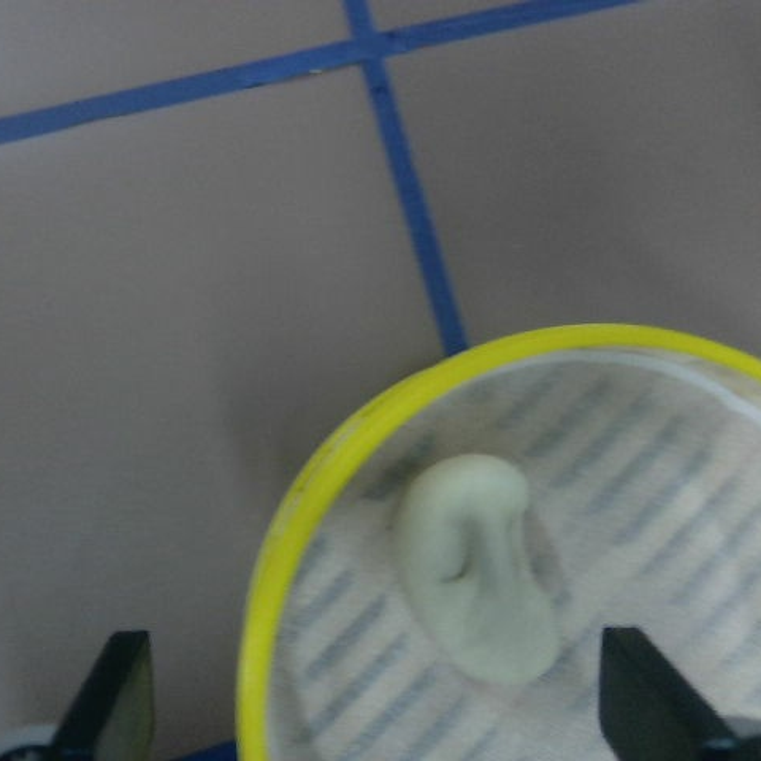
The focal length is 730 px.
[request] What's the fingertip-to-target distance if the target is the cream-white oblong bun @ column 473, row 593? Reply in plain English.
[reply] Distance from the fingertips to the cream-white oblong bun @ column 473, row 593: 9.5 cm.
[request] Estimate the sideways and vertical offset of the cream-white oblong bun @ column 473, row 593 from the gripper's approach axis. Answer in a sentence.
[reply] Go 4.1 cm right and 2.2 cm down.
